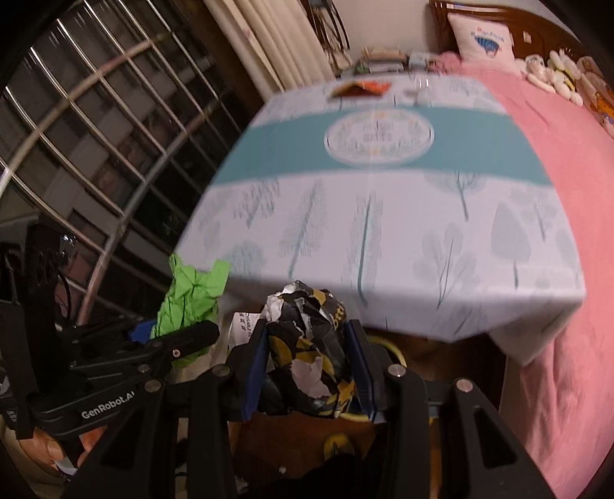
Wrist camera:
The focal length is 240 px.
Q: Depth-wise, how much farther is pixel 373,120 than pixel 283,333, in mm?
A: Just about 268 mm.
Q: Depth-wise, how much farther is pixel 440,275 than pixel 178,349, in mm?
A: Just about 94 mm.
Q: Depth-wise, how much farther is pixel 211,116 than pixel 293,198, in mm?
A: Just about 343 mm.
Q: How far would I have to move to get from pixel 440,275 to pixel 178,349 in a straight line, in mm?
A: It comes to 235 mm.
Q: What distance separates pixel 198,142 from the camera, in mm?
A: Its depth is about 659 mm.
Q: Measure pixel 373,120 to pixel 198,142, straight line. Measure in mm.
A: Around 589 mm.
